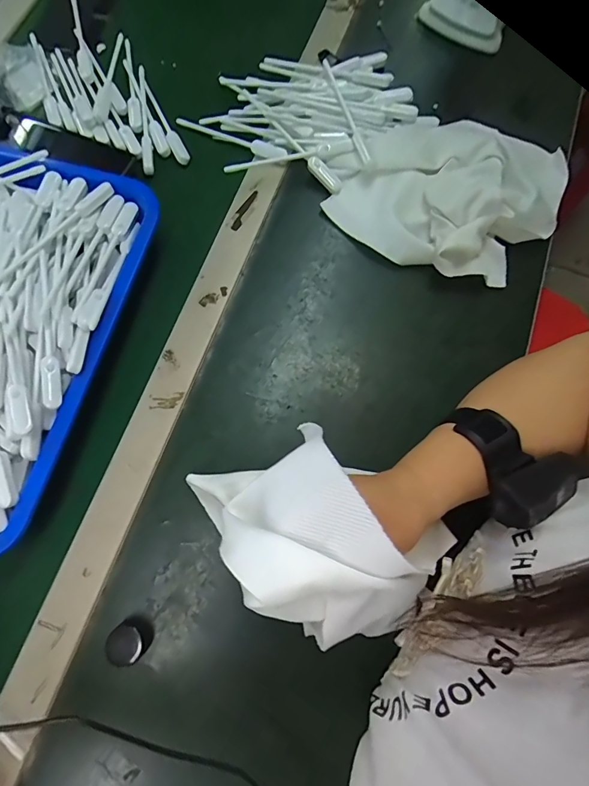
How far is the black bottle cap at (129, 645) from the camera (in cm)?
31.8
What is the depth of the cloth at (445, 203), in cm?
42.0
